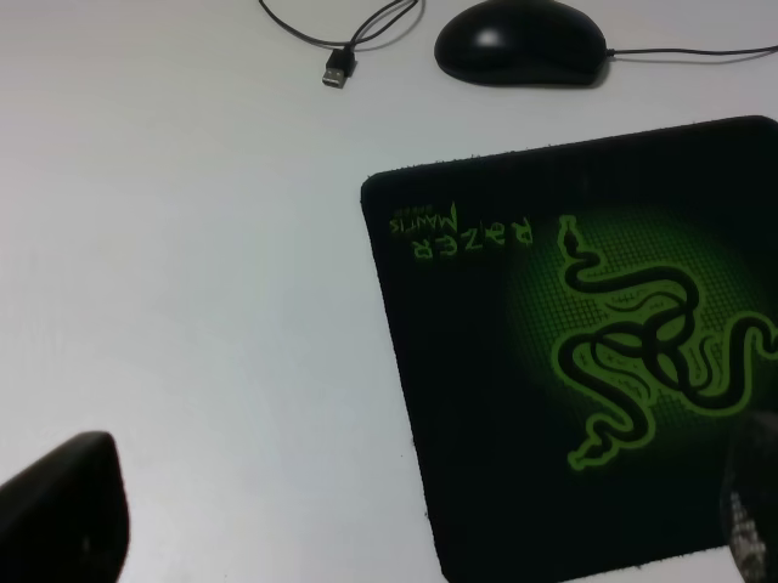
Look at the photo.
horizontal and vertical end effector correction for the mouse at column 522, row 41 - 78 mm to the right, 39 mm up
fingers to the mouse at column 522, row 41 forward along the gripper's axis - 392 mm
